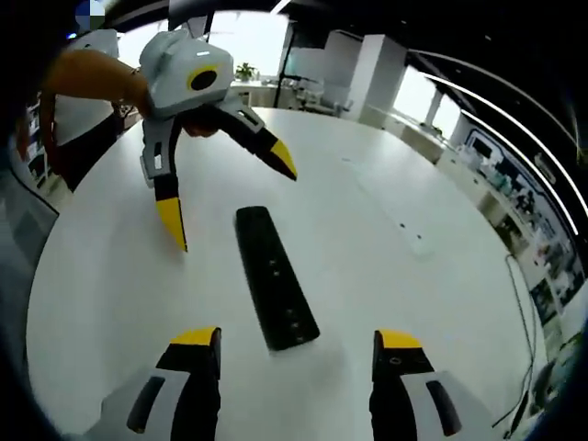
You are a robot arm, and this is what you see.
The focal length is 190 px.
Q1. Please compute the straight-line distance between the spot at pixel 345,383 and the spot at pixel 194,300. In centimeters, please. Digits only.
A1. 14

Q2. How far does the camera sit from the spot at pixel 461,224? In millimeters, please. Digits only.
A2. 333

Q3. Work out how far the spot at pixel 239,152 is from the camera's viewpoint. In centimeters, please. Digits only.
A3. 32

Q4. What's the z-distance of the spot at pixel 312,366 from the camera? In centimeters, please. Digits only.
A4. 12

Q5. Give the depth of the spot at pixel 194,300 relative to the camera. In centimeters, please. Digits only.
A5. 14

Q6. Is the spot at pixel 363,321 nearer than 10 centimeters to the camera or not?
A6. No

